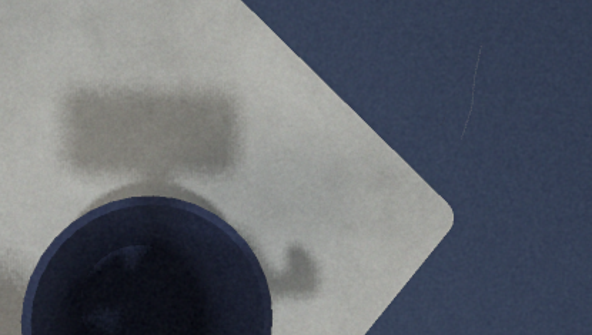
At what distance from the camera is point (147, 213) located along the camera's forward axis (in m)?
0.22

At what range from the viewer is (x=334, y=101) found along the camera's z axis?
32.0 cm

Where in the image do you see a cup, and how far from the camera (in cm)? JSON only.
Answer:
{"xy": [150, 318], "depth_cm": 27.4}

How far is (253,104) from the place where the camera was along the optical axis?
307 mm

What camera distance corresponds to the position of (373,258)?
315 mm

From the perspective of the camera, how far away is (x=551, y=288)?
0.34 metres

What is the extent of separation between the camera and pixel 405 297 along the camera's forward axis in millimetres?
318

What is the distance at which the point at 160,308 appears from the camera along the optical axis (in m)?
0.28

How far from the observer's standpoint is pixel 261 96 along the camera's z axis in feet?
1.01
